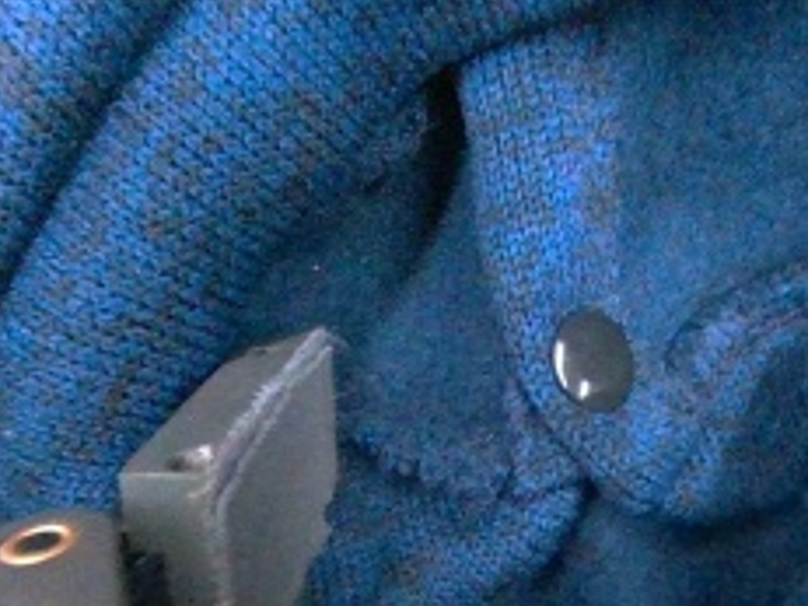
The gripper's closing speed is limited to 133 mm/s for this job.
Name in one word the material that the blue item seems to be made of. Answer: Fabric
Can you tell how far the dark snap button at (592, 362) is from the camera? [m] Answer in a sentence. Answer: The z-distance from the camera to the dark snap button at (592, 362) is 0.105 meters.
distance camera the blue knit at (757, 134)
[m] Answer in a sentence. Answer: The estimated depth of the blue knit at (757, 134) from the camera is 0.112 meters.
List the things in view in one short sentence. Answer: A blue knitted garment with a shiny dark snap button, and part of a grey gripper, are in view.
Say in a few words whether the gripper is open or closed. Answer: Can't tell for sure; it's only partly visible.
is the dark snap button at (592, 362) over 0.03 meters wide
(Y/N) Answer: N
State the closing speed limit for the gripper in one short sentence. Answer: The gripper's closing speed limit is 133 mm/s.
